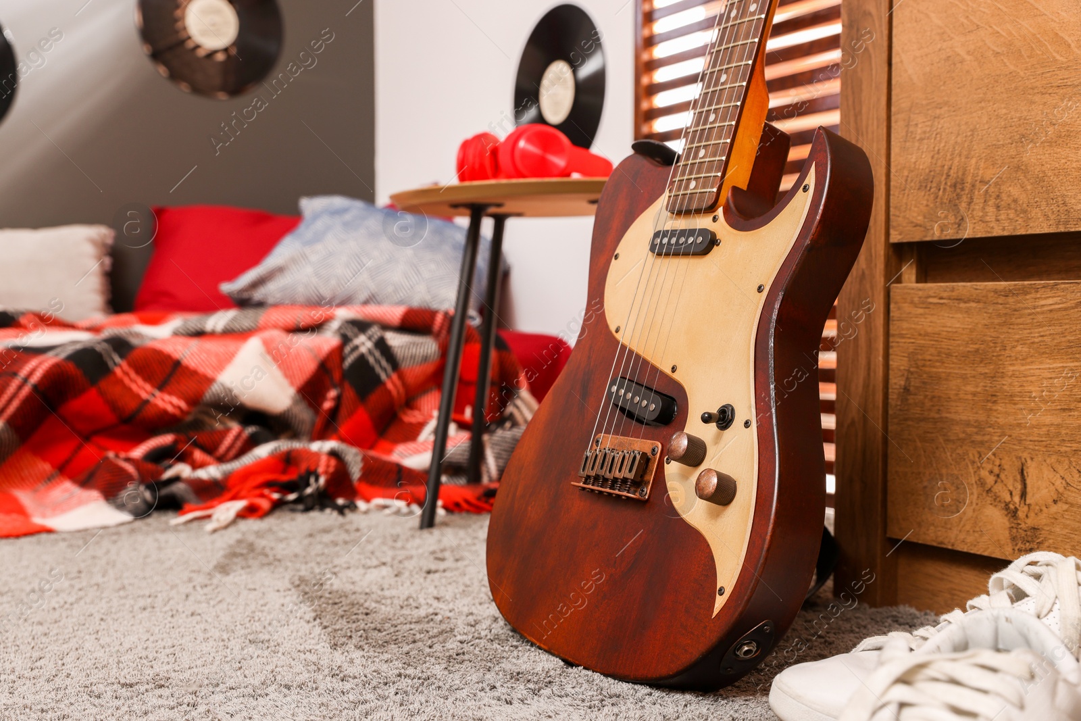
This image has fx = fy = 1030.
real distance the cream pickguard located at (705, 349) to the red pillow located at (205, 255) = 150.5 centimetres
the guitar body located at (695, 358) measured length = 42.0 centimetres
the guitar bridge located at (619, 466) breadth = 6.5 centimetres
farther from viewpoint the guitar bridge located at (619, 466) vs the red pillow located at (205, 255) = The red pillow
